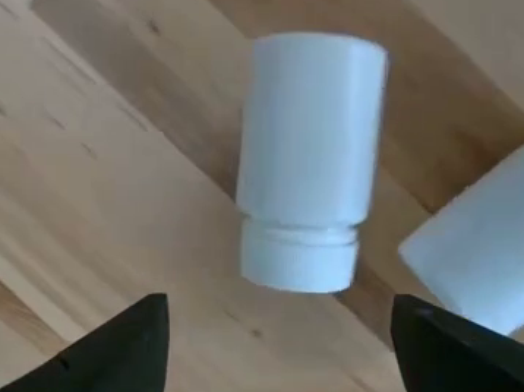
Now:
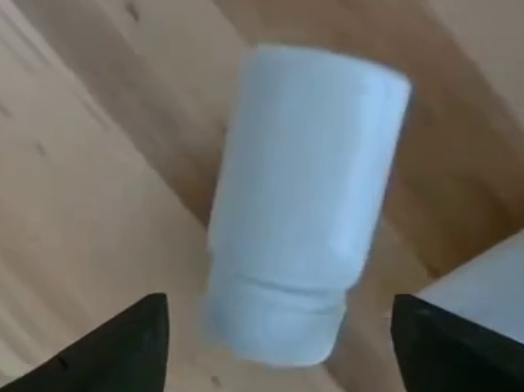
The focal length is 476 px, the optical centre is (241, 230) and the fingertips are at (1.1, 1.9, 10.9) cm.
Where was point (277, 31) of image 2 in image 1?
[273, 25]
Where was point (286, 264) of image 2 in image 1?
[303, 209]
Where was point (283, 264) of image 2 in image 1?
[301, 209]
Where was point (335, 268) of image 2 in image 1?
[344, 208]
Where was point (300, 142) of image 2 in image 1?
[303, 109]
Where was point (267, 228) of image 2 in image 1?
[285, 182]
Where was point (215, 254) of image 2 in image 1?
[245, 214]
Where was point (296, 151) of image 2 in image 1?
[301, 116]
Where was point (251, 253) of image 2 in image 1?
[274, 206]
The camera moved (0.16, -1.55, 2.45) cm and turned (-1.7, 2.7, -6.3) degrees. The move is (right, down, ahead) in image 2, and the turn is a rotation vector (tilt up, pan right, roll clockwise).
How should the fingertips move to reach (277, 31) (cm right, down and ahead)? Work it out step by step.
Same point in image 1: (273, 25)
Lens distortion: small, but the point shifts too little to triangulate reliably
Depth ≈ 13.0 cm
Right of the camera = (x - centre x) * depth / focal length = (277 - 241) * 13.0 / 476 = 1.0 cm
Down from the camera = (y - centre y) * depth / focal length = (31 - 230) * 13.0 / 476 = -5.4 cm
From the fingertips = (right, down, depth) - fingertips = (1.0, -5.4, 13.0) - (1.1, 1.9, 10.9) = (-0.1, -7.3, 2.1) cm
Between the fingers? no
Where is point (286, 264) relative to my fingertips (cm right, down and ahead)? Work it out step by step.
Same point in image 1: (303, 209)
Lens distortion: small
With the camera's turn undone = (303, 209) rotated by (1.7, -2.7, 6.3) degrees = (283, 201)
Shift in y = 201 - 264 = -63 px
Pixels from centre = 201 - 230 = -29 px
Depth = (focal length * move down - pixels from centre * move ahead) / shift = (476 * (-1.55) - (-29) * 2.45) / (-63) = (-737.8 - (-71.05)) / (-63) = -666.75 / (-63) = 10.6 cm
Right of the camera = (x - centre x) * depth / focal length = (286 - 241) * 10.6 / 476 = 1.0 cm
Down from the camera = (y - centre y) * depth / focal length = (264 - 230) * 10.6 / 476 = 0.8 cm
From the fingertips = (right, down, depth) - fingertips = (1.0, 0.8, 10.6) - (1.1, 1.9, 10.9) = (-0.1, -1.1, -0.3) cm
Between the fingers? maybe
